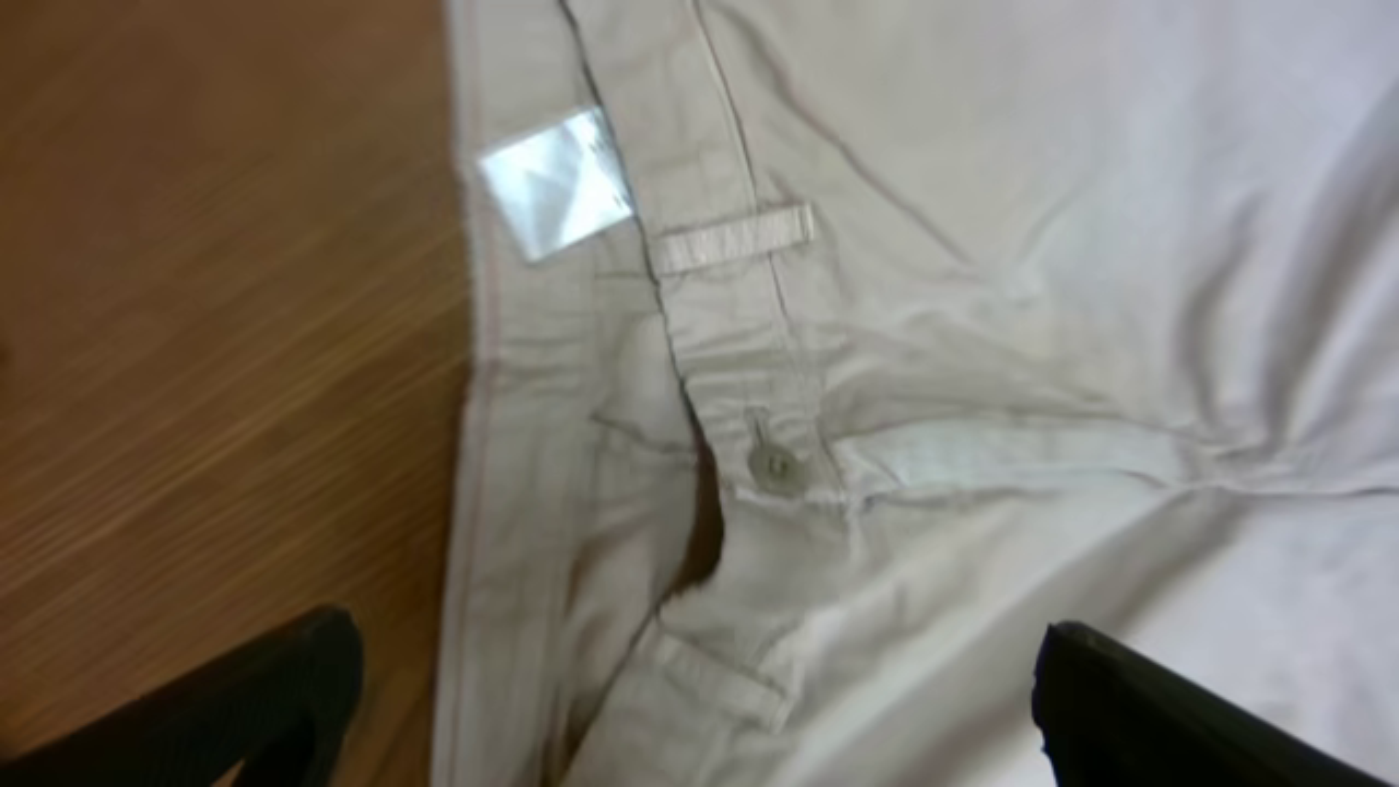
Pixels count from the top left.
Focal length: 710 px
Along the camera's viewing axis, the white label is 240mm out.
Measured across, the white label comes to 44mm.
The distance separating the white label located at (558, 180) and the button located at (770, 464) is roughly 122mm.
